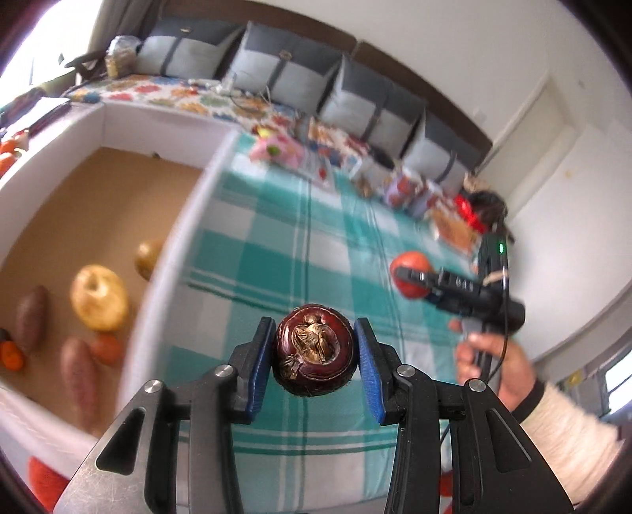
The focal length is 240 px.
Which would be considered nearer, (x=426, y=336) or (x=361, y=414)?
(x=361, y=414)

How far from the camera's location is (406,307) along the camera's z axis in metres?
0.41

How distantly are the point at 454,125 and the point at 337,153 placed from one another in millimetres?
1016

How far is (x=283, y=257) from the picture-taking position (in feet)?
1.17

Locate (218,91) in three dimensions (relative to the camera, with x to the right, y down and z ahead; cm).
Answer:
(-44.0, -79.3, 86.8)

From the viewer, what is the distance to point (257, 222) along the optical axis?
37.8cm

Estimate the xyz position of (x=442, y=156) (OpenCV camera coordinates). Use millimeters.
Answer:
(808, -656, 1262)

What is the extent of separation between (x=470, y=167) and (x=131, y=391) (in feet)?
6.13

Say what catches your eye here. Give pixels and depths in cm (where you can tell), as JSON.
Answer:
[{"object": "brownish fruit", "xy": [148, 257], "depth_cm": 21.5}, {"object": "teal checked cloth", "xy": [316, 237], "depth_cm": 41.8}, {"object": "white-walled box", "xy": [174, 253], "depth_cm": 17.2}, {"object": "dark maroon round fruit", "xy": [314, 352], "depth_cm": 9.8}, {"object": "yellow apple", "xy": [99, 297]}]

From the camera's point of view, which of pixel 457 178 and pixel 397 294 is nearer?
pixel 397 294

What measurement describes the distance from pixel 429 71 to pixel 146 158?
5.361ft

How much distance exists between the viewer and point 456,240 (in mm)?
698

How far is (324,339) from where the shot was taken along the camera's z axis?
102 mm

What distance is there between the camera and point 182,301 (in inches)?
9.73

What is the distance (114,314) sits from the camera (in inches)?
6.52

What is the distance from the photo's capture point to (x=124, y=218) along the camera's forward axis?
10.22 inches

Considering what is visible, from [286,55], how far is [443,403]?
4.474 ft

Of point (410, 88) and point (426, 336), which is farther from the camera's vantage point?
point (410, 88)
